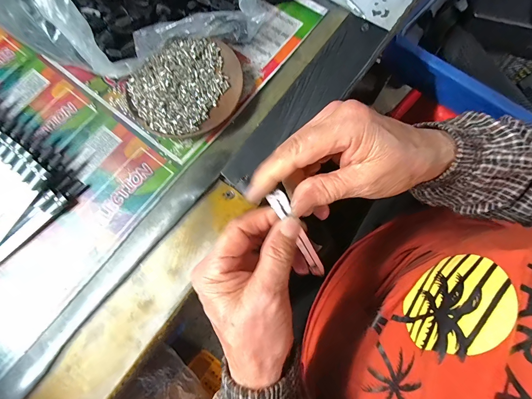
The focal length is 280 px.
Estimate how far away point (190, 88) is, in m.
0.263
